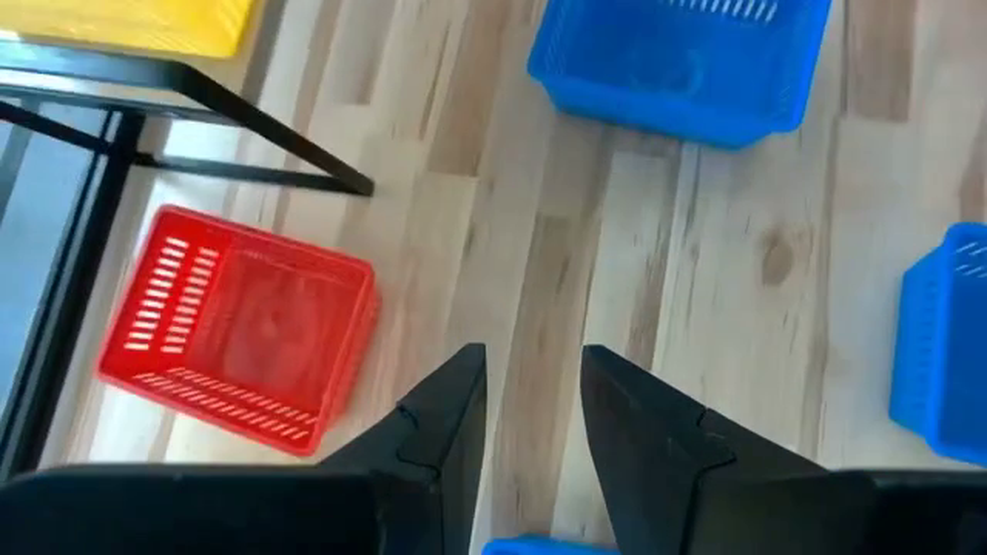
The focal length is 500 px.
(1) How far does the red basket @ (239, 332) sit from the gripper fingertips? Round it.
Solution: 31 centimeters
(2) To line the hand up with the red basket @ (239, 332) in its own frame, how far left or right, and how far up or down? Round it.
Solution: left by 19 centimeters / down by 10 centimeters
